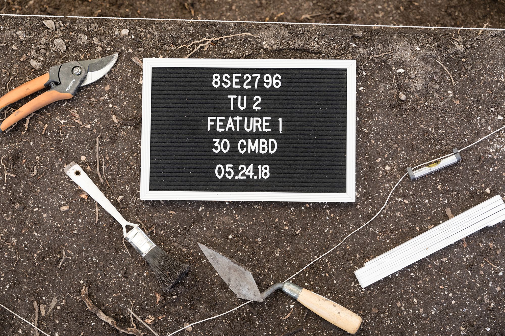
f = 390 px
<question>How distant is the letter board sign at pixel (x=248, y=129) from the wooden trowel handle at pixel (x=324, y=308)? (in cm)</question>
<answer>approximately 27.4 cm</answer>
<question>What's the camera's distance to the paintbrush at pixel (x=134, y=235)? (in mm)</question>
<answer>approximately 559 mm</answer>
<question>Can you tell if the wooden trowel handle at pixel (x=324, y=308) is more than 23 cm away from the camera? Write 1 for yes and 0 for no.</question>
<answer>1</answer>
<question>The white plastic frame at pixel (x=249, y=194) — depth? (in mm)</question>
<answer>approximately 564 mm</answer>
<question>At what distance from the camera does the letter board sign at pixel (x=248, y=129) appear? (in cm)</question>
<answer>approximately 57.0 cm</answer>
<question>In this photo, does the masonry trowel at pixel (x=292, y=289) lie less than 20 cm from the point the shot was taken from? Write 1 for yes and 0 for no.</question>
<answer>0</answer>
